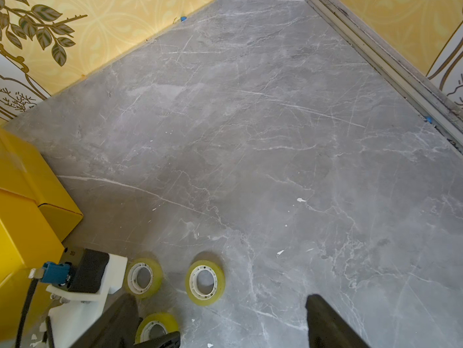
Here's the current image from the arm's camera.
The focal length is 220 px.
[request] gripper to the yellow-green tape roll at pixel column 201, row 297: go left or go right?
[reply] left
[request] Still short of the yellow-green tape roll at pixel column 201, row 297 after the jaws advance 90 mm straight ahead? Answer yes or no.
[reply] Yes
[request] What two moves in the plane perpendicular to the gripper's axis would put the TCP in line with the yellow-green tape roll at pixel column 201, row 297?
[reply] Left: 19 mm, down: 148 mm
